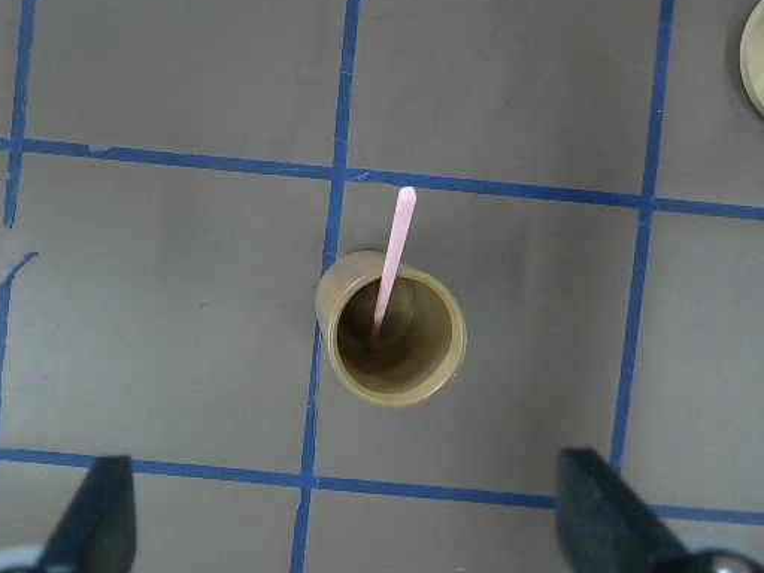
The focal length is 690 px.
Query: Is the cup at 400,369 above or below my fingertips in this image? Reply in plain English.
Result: In the image, the cup at 400,369 is above the fingertips.
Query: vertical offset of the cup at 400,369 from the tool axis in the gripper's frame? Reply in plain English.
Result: It's 2.8 inches down.
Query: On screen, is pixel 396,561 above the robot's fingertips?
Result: No.
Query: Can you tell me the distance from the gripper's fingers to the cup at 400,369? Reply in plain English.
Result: 12.2 inches away.
